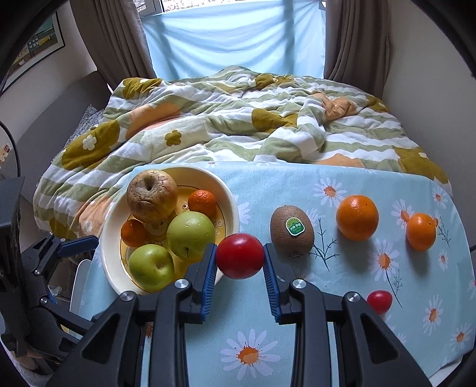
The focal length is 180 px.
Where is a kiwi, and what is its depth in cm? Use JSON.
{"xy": [291, 229], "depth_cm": 18.7}
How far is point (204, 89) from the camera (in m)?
0.729
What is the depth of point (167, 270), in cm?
18.0
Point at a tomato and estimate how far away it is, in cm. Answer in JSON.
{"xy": [240, 253], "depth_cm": 10.0}
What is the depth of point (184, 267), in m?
0.205
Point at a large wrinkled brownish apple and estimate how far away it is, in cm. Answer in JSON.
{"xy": [152, 192], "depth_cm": 20.1}
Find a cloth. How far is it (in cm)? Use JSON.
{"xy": [243, 307], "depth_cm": 18.1}
